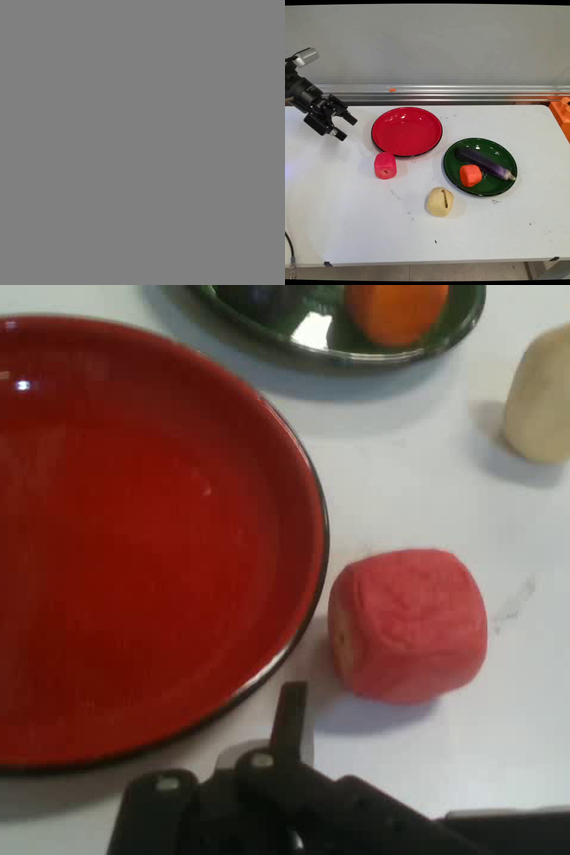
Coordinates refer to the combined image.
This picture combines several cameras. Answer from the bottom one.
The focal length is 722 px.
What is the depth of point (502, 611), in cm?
39.8
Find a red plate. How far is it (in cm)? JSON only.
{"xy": [106, 525], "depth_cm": 35.4}
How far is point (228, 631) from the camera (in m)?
0.337
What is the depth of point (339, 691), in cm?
34.6
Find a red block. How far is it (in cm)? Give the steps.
Position in the image: (410, 624)
Endpoints: (328, 626), (486, 626)
Size in the image = 486 - 328 = 158 px
Actual size ≈ 7.0 cm
Distance = focal length * actual size / size in the image = 722 * 7.0 / 158 = 32.0 cm
